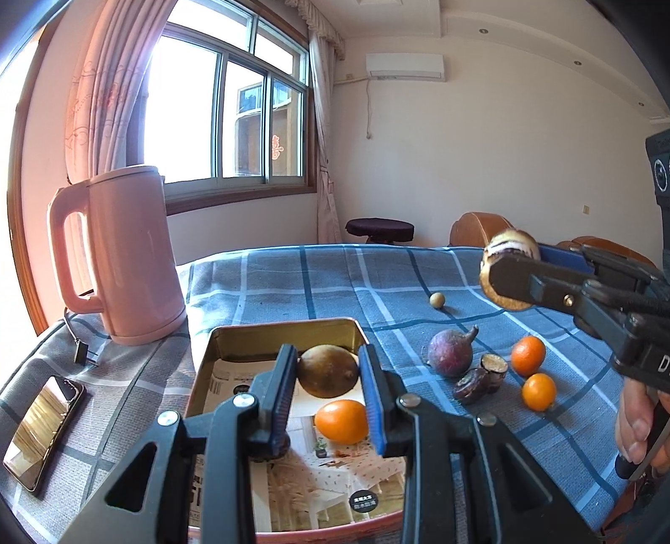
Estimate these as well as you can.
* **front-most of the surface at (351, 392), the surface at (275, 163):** The surface at (351, 392)
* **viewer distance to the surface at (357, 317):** 35.7 cm
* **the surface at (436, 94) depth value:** 197.6 cm
